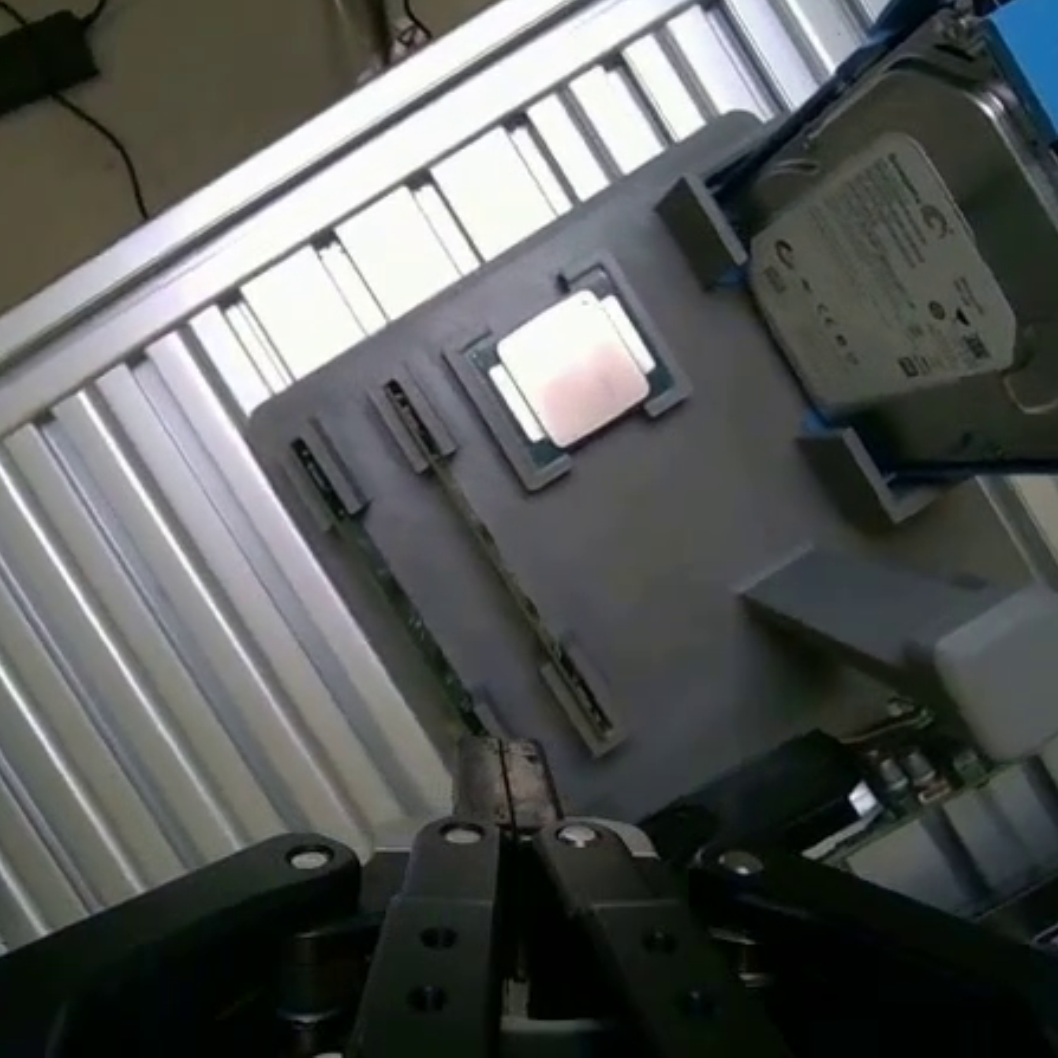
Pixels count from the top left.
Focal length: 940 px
(1) So how far away from us is the grey holder near (1000, 656) in this picture? Round it. Spell it out.
Solution: Nineteen centimetres
(2) Does the width of the processor chip exceed 10 centimetres? Yes or no?
Solution: No
(3) How far is the processor chip from me, looking through this camera? Round it. Spell it out.
Solution: Thirty-one centimetres
